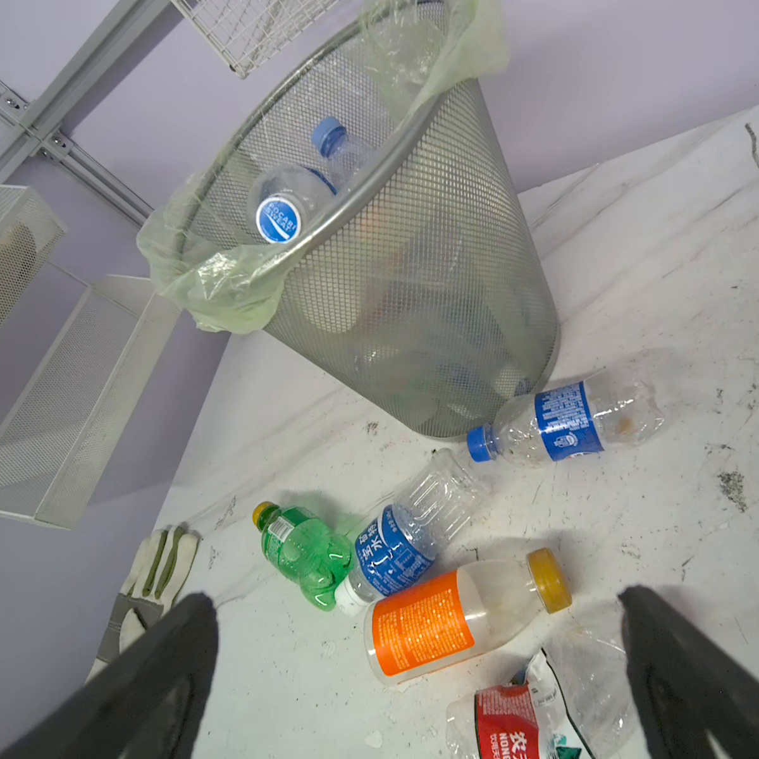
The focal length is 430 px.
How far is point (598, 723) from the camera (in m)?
0.288
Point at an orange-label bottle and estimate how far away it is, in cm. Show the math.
Location: (422, 630)
Opposite edges: (374, 641), (463, 609)
Size in pixels = √((463 − 374)² + (641 − 609)²) = 95 px
True size ≈ 7.5 cm
Distance = focal length × true size / size in pixels = 430 × 7.5 / 95 = 33.9 cm
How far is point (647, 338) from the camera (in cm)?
39.4
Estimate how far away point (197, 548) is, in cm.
59.4
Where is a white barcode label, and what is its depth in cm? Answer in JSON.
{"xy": [283, 525], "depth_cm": 44.5}
